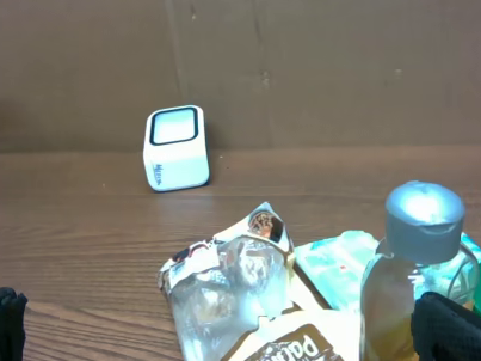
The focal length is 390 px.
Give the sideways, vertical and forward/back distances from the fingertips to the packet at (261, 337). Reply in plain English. I can touch the packet at (261, 337) with my fingertips by moving 2.3 cm to the right, 14.7 cm down and 12.4 cm forward.
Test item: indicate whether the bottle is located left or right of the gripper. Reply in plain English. To bring the tool in line with the bottle, nudge it right.
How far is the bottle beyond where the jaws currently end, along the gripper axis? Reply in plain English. The approach depth from the fingertips to the bottle is about 6.6 cm.
